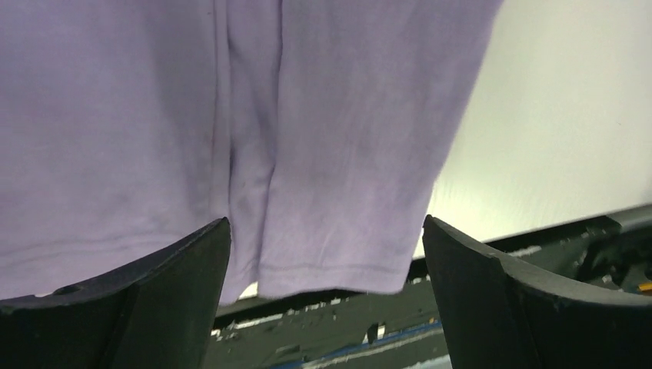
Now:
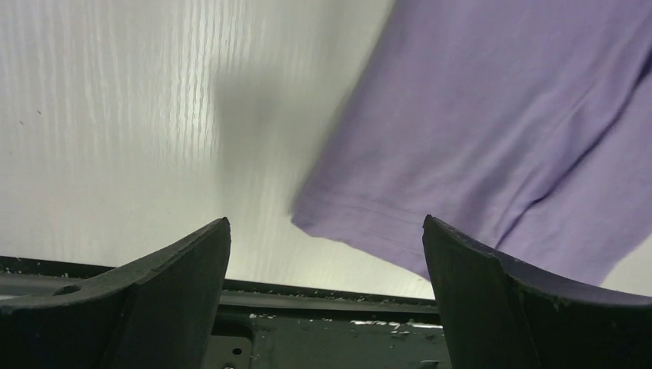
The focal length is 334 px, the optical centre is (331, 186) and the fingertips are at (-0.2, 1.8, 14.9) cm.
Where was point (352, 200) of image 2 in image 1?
[24, 253]
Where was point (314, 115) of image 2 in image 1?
out of view
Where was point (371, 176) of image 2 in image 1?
[22, 220]
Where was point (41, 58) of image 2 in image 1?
out of view
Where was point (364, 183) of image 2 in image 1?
[19, 230]
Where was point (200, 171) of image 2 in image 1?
out of view
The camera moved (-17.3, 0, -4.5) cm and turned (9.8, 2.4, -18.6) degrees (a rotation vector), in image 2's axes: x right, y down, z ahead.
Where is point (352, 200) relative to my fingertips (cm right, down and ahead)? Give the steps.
Same point in image 1: (24, 253)
Lens distortion: small
With the camera's turn undone = (24, 253) rotated by (-9.8, -2.4, 18.6) degrees = (-26, 205)
Disparity in x = -26 − 352 = -378 px
Pixels from centre = -26 − 331 = -357 px
Depth = (focal length × move right − pixels from centre × move ahead) ÷ disparity = (334 × (-17.3) − (-357) × (-4.5)) ÷ (-378) = (-5778.2 − 1606.5) ÷ (-378) = -7384.7 ÷ (-378) = 19.5 cm
Right of the camera = (x − centre x) × depth ÷ focal length = (352 − 331) × 19.5 ÷ 334 = 1.2 cm
Down from the camera = (y − centre y) × depth ÷ focal length = (200 − 186) × 19.5 ÷ 334 = 0.8 cm
From the fingertips = (right, down, depth) − fingertips = (1.2, 0.8, 19.5) − (-0.2, 1.8, 14.9) = (1.4, -1.0, 4.6) cm
Is that point where the fingertips would close? no
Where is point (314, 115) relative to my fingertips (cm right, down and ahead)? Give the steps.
Same point in image 1: out of view, so can't triangulate
Depth by eye ≈ 17.5 cm
Right of the camera = (x − centre x) × depth ÷ focal length = (314 − 331) × 17.5 ÷ 334 = -0.9 cm
Down from the camera = (y − centre y) × depth ÷ focal length = (115 − 186) × 17.5 ÷ 334 = -3.7 cm
From the fingertips = (right, down, depth) − fingertips = (-0.9, -3.7, 17.5) − (-0.2, 1.8, 14.9) = (-0.7, -5.5, 2.6) cm
Is that point where the fingertips would close? no
